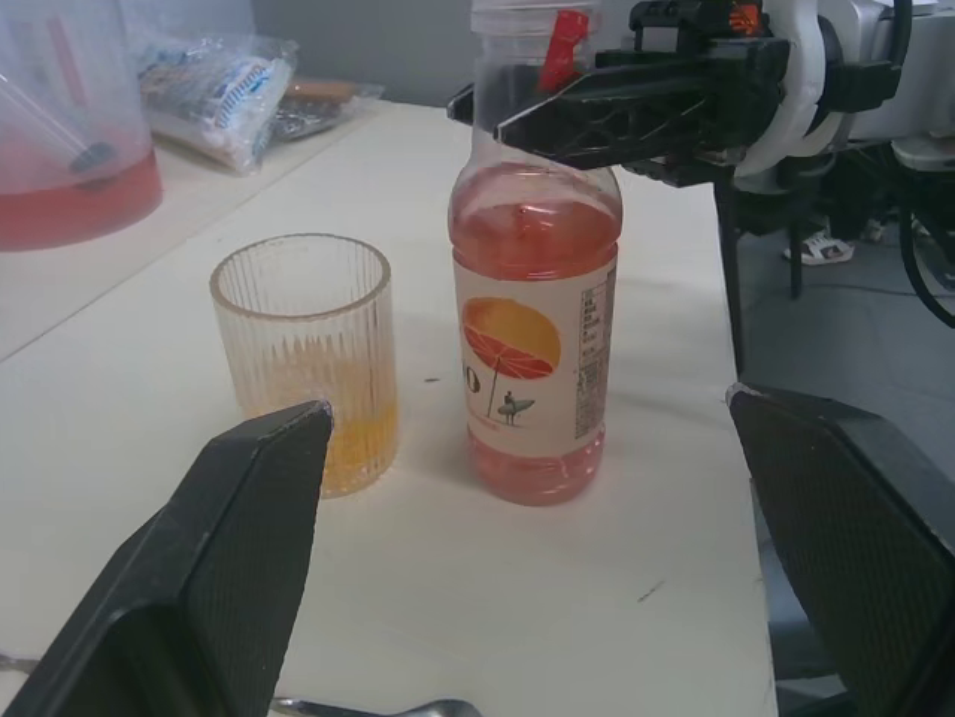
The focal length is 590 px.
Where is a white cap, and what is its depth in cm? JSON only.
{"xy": [499, 21], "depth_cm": 16.4}
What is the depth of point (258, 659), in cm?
6.9
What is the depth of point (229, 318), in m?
0.20
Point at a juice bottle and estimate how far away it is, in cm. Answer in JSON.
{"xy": [531, 220], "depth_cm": 18.8}
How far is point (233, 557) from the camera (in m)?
0.06
